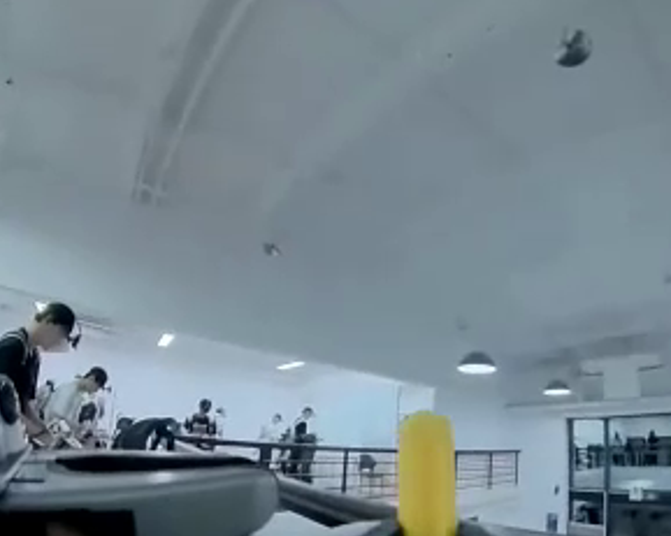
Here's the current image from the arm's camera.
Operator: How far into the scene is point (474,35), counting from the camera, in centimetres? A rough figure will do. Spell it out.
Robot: One hundred eighty-six centimetres
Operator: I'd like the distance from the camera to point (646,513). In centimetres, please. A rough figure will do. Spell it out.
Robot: Three hundred fifteen centimetres
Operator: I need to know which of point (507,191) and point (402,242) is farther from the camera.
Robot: Point (402,242)
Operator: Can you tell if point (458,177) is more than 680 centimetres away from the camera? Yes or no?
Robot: No
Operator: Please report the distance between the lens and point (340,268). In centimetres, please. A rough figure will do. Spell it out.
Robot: Three hundred ninety-five centimetres
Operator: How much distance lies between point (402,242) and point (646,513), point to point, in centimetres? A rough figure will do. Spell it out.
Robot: Five hundred eighty-one centimetres
